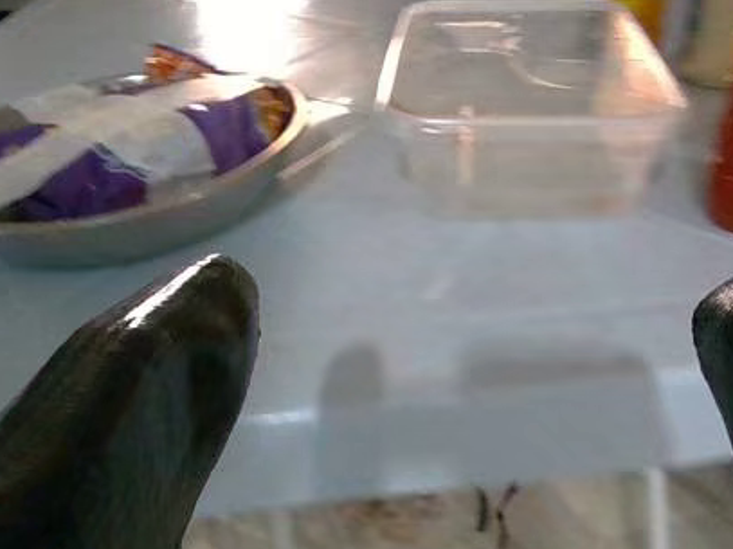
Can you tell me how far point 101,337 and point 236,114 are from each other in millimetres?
248

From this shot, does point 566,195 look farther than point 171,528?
Yes

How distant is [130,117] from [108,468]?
0.839ft

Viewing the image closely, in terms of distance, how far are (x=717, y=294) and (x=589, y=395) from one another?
0.113 metres

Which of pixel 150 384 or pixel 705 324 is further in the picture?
pixel 705 324

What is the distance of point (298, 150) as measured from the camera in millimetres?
368

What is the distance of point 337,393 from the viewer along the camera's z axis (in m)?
0.210

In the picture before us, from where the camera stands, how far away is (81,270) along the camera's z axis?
28.9cm

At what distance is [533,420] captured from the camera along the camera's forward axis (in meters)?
0.206

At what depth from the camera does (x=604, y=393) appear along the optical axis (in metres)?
0.203

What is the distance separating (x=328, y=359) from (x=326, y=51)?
0.350m

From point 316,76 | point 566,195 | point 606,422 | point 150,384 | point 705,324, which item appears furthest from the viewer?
point 316,76

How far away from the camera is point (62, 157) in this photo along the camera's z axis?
28.0 centimetres

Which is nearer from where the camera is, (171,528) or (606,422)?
(171,528)

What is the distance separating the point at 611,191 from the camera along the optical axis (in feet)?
0.898

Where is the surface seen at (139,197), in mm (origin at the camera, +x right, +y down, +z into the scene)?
(-88, -30, 286)

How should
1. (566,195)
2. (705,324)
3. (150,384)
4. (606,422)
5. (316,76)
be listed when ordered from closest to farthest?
(150,384), (705,324), (606,422), (566,195), (316,76)

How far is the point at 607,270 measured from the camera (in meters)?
0.249

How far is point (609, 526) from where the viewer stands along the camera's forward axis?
1.072 m

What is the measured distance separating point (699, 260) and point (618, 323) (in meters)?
0.053

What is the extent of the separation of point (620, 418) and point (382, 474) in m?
0.070

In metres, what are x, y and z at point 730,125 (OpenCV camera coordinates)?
(0.128, -0.053, 0.245)

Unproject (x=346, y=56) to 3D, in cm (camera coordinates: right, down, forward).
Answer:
(-1.4, -15.2, 50.3)
